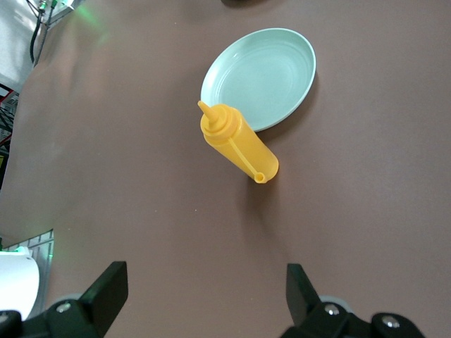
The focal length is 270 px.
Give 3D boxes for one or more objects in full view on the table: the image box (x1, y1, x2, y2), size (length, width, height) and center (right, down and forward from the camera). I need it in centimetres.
- yellow squeeze bottle: [198, 101, 278, 183]; [4.5, 4.2, 15.4]; [2.7, -2.3, 33.4] cm

